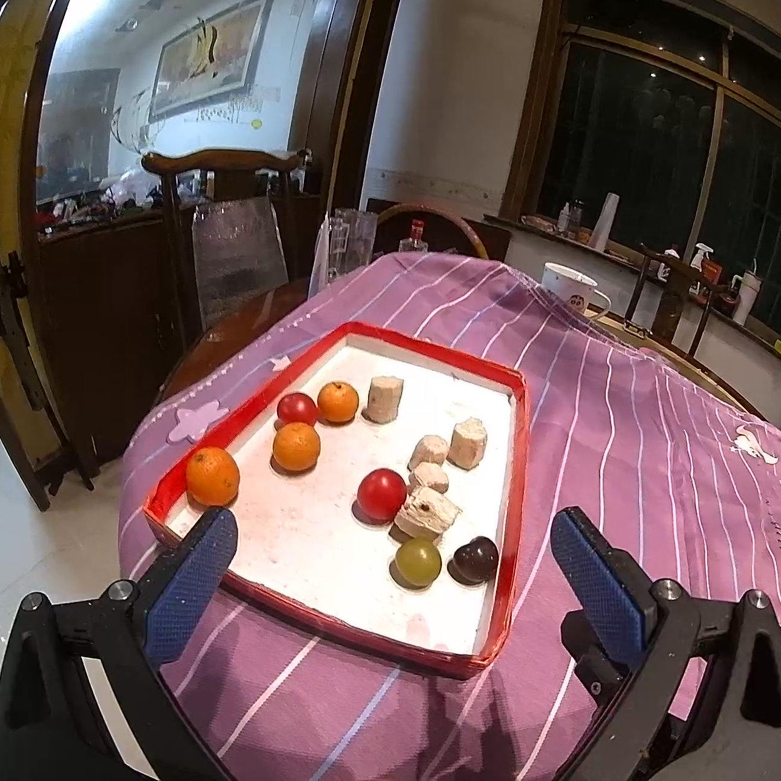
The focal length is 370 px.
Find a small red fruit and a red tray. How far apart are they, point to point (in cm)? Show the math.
Small red fruit: at (297, 408), depth: about 27.6 cm
Red tray: at (336, 630), depth: about 15.0 cm
Gap across the image: about 11.2 cm
Depth gap = 27.6 - 15.0 = 12.6 cm
Total distance = sqrt(gap across the image^2 + depth gap^2) = sqrt(11.2^2 + 12.6^2) = 16.9 cm
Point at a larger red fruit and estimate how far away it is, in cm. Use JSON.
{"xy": [382, 495], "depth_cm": 21.9}
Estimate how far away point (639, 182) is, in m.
1.237
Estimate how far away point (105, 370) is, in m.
0.910
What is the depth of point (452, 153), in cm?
155.6
